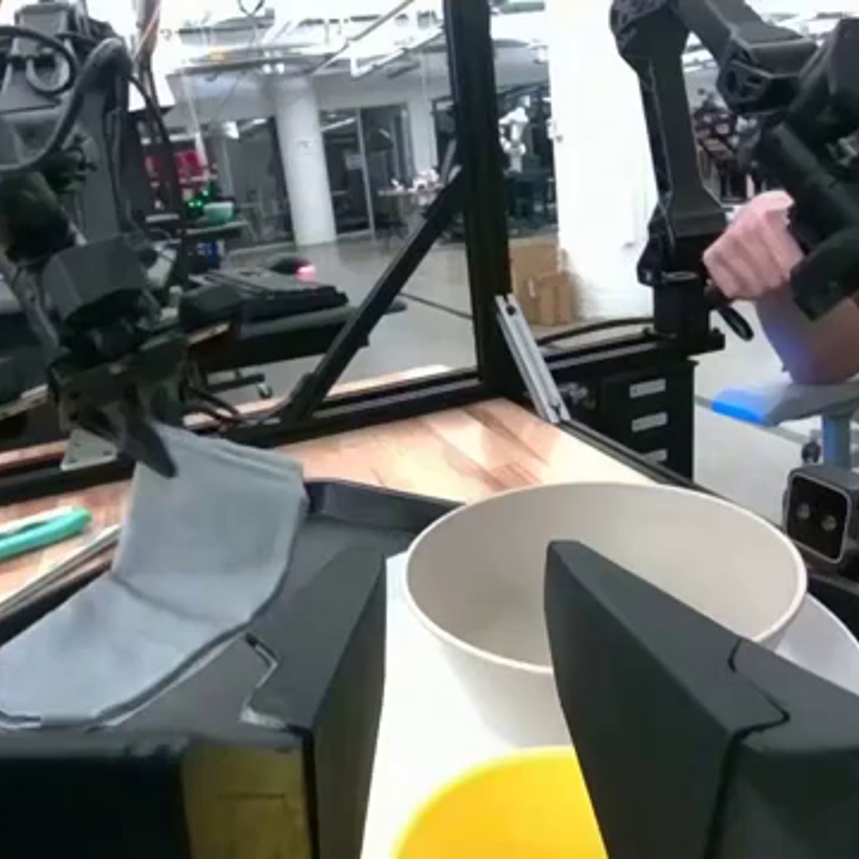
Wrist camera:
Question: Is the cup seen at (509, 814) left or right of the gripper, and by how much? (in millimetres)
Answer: Right by 20 mm.

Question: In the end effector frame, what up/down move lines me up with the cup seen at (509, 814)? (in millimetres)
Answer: Down by 110 mm.

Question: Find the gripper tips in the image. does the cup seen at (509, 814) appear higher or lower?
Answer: Lower.

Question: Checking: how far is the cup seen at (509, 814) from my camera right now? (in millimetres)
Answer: 207 mm.

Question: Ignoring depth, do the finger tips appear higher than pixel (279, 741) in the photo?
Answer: Yes.

